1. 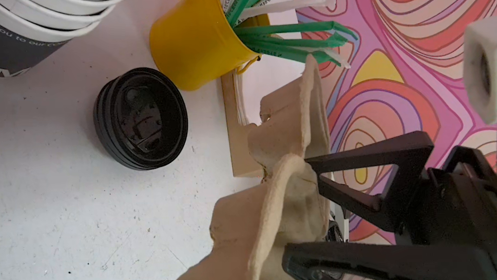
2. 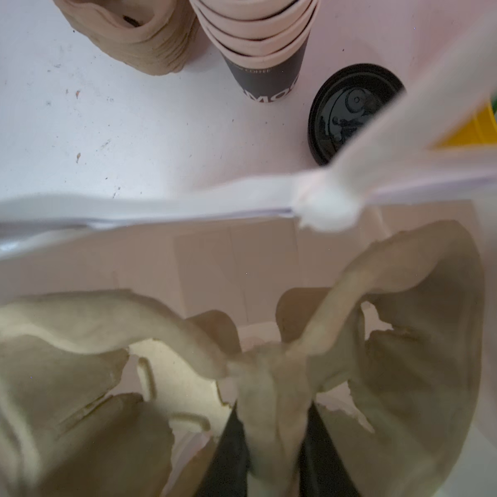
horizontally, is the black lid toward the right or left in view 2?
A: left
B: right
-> B
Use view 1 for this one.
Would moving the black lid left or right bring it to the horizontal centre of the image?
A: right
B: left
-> A
